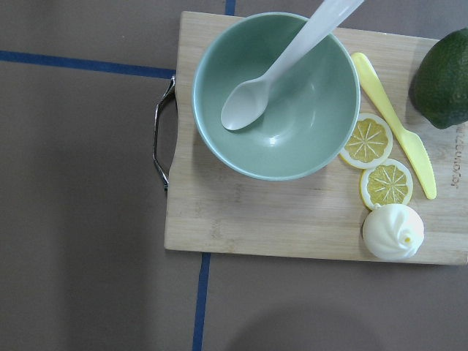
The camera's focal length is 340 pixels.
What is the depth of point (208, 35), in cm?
33.8
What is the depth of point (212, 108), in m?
0.306
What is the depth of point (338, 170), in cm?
35.7
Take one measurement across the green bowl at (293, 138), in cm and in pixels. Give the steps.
True span ≈ 13.7 cm
Edges: (206, 52), (345, 142)
Span in the image = √((345 − 206)² + (142 − 52)²) = 166 px
